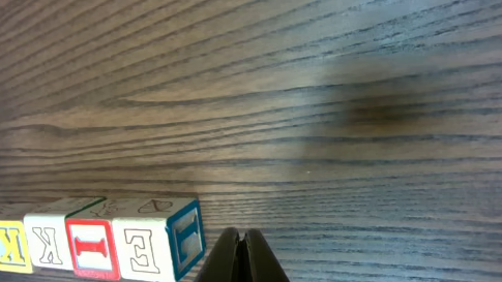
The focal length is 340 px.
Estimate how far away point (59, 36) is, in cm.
19.1
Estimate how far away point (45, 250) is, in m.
0.172
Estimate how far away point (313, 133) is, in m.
0.146
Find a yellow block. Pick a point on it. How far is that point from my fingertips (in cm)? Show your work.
Where the fingertips would meet: at (239, 247), depth ≈ 9.5 cm
Yellow block: at (7, 238), depth ≈ 18.2 cm
Forward = object depth - fingertip depth = 18.2 - 9.5 = 8.7 cm
Right of the fingertips ≈ -12.7 cm
Down from the fingertips ≈ 2.8 cm
Distance = √(forward² + right² + down²) = √(8.7² + (-12.7)² + 2.8²) = 15.6 cm
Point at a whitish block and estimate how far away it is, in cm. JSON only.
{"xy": [47, 219], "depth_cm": 16.9}
